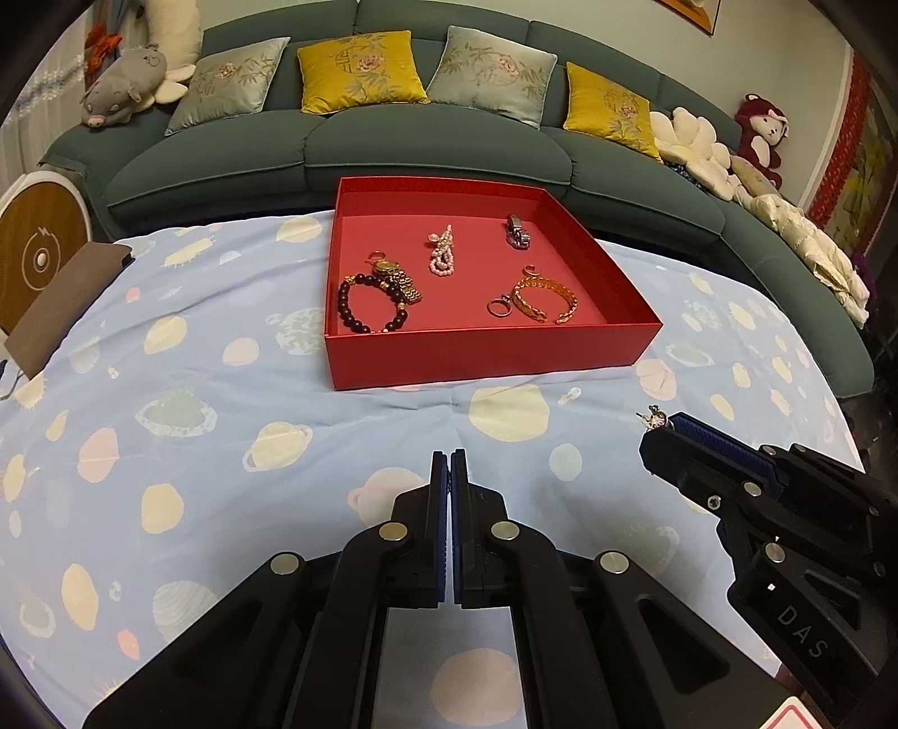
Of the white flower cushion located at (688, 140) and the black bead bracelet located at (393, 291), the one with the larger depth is the white flower cushion.
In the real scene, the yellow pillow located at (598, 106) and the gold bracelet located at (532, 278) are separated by 120.2 centimetres, point to point.
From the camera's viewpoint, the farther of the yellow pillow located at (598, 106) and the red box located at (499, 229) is the yellow pillow.
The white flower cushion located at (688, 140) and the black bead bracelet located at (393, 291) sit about 168.1 centimetres from each other.
